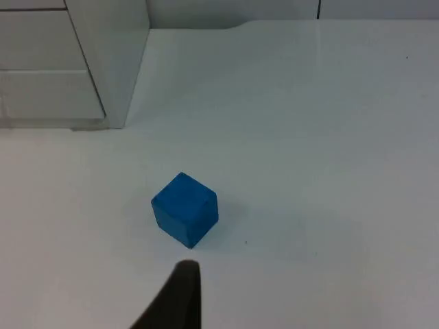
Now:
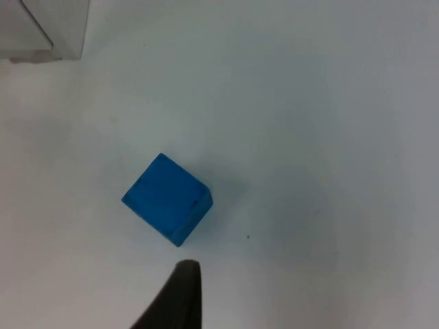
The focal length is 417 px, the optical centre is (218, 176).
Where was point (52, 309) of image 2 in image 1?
[85, 296]
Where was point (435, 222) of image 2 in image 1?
[392, 232]
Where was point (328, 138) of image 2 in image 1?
[306, 177]
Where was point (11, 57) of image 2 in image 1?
[72, 127]
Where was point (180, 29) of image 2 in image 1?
[197, 111]
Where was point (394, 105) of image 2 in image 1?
[354, 156]
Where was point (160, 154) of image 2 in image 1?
[181, 172]
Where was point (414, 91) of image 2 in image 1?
[369, 148]
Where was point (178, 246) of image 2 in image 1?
[189, 248]
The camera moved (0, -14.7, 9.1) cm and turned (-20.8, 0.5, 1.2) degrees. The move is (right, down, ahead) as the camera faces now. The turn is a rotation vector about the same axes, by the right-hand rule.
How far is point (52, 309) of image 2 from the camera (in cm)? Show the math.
In image 1: (85, 296)
Lens distortion: small
Without the rotation = (85, 296) rotated by (20.8, -0.5, -1.2) degrees = (87, 144)
Disparity in y = 144 − 309 = -165 px
Pixels from centre = 144 − 176 = -32 px
Depth = (focal length × move down − pixels from centre × move ahead) / disparity = (417 × (-14.7) − (-32) × 9.1) / (-165) = (-6129.9 − (-291.2)) / (-165) = -5838.7 / (-165) = 35.4 cm
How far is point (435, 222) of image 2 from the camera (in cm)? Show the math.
In image 1: (392, 232)
Lens distortion: small
Without the rotation = (392, 232) rotated by (20.8, -0.5, -1.2) degrees = (391, 75)
Disparity in y = 75 − 222 = -147 px
Pixels from centre = 75 − 176 = -101 px
Depth = (focal length × move down − pixels from centre × move ahead) / disparity = (417 × (-14.7) − (-101) × 9.1) / (-147) = (-6129.9 − (-919.1)) / (-147) = -5210.8 / (-147) = 35.4 cm
